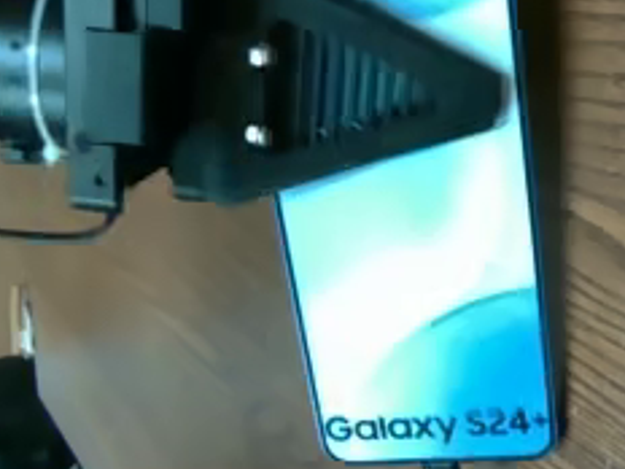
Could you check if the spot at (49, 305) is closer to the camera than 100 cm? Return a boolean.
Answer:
True
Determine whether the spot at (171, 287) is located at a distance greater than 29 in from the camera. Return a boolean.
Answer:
False
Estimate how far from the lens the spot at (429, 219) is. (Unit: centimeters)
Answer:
25.2 cm
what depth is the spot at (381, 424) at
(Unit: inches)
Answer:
10.8 in
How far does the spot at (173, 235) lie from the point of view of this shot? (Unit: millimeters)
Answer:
521 mm
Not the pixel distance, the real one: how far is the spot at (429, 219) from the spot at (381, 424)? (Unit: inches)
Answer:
2.7 in
